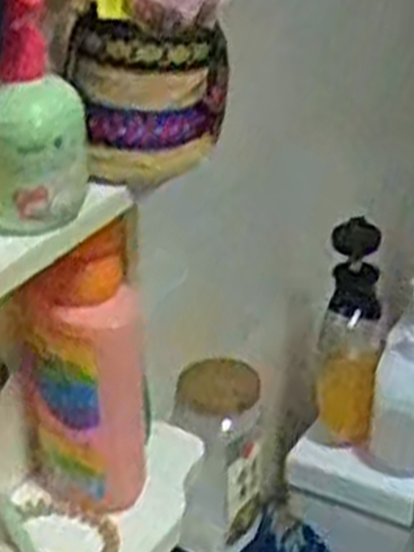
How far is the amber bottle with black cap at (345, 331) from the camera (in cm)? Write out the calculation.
Edges: (365, 219), (336, 445)
Real size ≈ 21.1 cm
Apparent size = √((365 − 336)² + (445 − 219)²) = 228 px
Focal length ≈ 1190 px
Distance from the camera = focal length × real size / apparent size = 1190 × 21.1 / 228 = 110.1 cm
